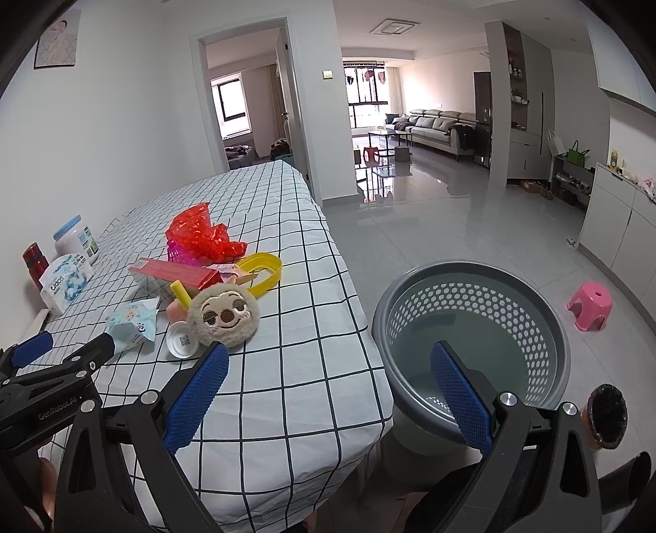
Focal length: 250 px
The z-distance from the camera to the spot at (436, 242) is 1736 millimetres.
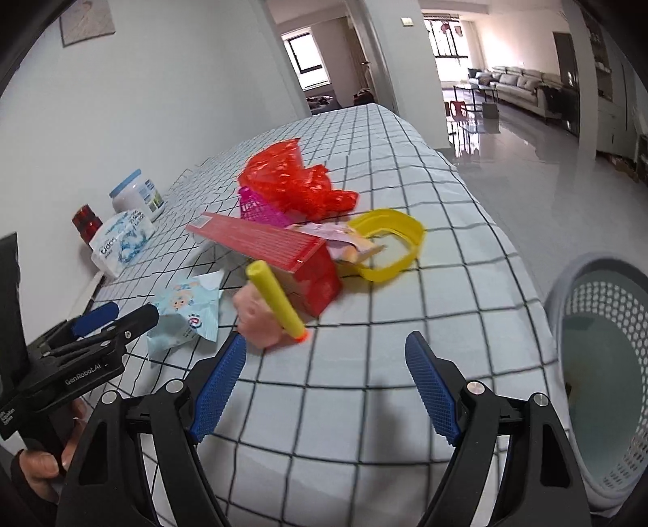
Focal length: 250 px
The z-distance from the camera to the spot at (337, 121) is 683 millimetres.
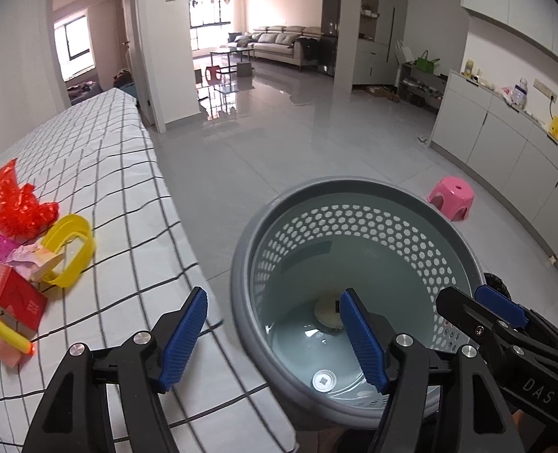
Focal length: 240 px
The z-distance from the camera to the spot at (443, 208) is 1279 millimetres.
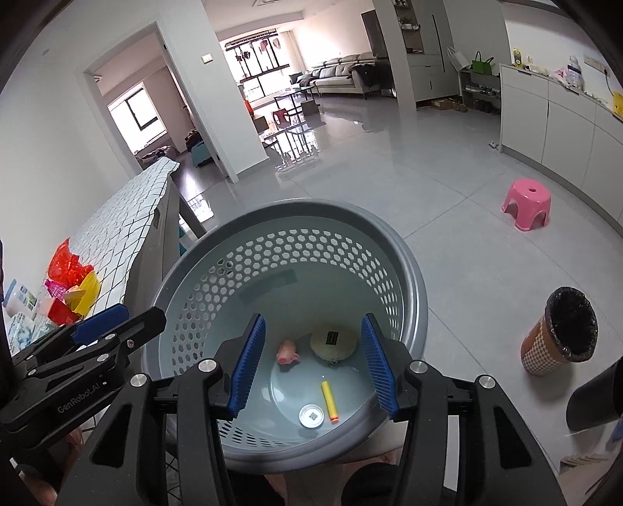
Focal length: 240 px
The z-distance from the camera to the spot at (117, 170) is 1542 millimetres.
